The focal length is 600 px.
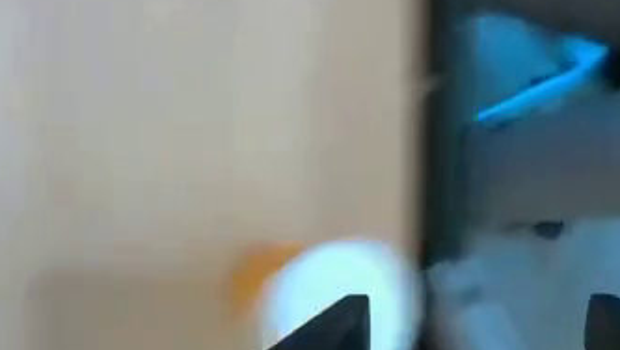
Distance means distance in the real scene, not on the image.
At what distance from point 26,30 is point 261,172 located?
0.086m

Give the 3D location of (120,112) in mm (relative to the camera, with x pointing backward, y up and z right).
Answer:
(-219, 20, -62)

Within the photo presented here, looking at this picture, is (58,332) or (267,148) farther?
(267,148)

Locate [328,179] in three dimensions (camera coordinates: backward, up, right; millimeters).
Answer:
(-244, -2, 8)

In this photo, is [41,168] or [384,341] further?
[41,168]

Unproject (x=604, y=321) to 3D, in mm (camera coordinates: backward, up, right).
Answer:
(-85, -22, 45)

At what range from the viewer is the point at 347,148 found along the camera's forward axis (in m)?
0.249

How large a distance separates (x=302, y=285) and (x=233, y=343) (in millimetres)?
68

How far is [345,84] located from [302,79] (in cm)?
1.8

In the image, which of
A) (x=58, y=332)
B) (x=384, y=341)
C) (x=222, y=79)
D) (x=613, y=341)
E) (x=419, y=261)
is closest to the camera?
(x=613, y=341)

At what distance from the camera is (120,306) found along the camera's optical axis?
0.214 meters

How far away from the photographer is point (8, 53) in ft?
0.685

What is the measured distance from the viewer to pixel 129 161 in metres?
0.219

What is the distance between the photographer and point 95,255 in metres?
0.213

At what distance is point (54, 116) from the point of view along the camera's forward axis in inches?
8.35

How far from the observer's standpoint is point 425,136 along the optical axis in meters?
0.266

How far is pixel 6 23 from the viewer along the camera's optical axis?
0.209 m

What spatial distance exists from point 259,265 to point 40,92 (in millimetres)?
91

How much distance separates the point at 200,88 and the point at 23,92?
5.4cm

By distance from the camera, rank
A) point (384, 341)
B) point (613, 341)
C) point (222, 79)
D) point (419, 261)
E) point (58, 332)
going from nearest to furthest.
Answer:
point (613, 341) → point (384, 341) → point (58, 332) → point (222, 79) → point (419, 261)

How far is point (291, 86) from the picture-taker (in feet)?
0.795

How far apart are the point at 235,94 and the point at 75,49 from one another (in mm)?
53

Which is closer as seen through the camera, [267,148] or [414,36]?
[267,148]
